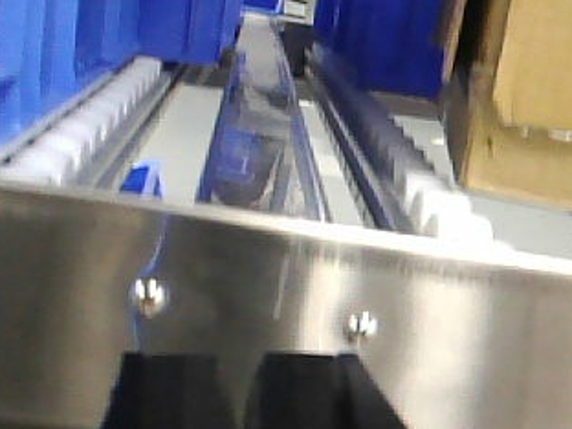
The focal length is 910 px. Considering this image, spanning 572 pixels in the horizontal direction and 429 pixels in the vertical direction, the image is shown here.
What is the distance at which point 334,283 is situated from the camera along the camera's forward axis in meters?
0.239

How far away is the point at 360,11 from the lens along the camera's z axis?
2.450 ft

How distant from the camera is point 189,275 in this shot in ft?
0.768

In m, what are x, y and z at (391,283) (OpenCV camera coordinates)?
(0.028, 0.018, 0.241)

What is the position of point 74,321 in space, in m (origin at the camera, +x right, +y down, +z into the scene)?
(-0.055, 0.028, 0.233)

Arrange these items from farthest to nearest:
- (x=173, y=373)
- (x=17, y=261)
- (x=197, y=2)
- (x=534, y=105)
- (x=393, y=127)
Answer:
(x=197, y=2), (x=393, y=127), (x=534, y=105), (x=17, y=261), (x=173, y=373)

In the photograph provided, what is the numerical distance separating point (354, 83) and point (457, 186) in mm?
336

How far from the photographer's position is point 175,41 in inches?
28.27

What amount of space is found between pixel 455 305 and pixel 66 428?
10.8 centimetres

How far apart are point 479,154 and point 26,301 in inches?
9.88

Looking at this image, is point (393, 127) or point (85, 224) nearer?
point (85, 224)

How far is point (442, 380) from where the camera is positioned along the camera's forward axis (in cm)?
24.7

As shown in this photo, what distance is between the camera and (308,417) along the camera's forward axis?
102mm

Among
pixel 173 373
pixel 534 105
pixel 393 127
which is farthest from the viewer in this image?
pixel 393 127

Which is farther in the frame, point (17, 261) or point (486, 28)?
point (486, 28)

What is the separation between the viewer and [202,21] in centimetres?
71.6

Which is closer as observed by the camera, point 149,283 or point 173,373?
point 173,373

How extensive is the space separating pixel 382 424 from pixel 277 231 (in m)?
0.140

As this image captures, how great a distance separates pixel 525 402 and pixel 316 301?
2.47 inches

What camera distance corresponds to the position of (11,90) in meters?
0.325

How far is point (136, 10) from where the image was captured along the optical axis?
0.648m

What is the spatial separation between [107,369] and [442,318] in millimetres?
89

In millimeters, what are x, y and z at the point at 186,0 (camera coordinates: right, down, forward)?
(-79, -169, 705)
